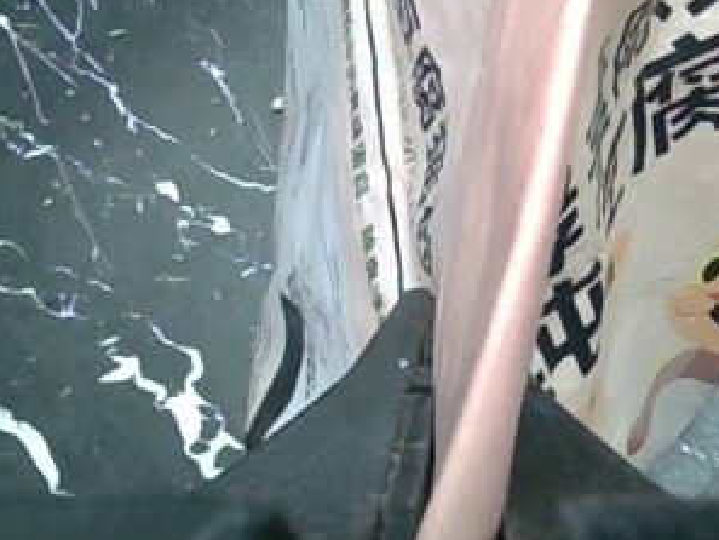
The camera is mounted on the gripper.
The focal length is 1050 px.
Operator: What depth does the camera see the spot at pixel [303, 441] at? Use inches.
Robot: 3.7
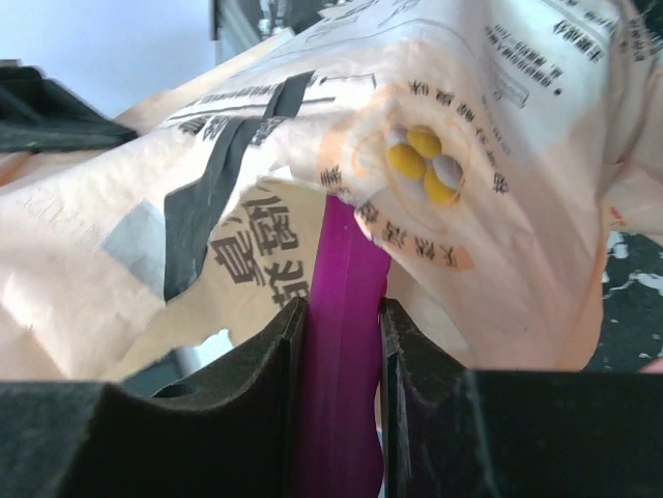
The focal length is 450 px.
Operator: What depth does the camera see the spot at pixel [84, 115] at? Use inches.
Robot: 8.8
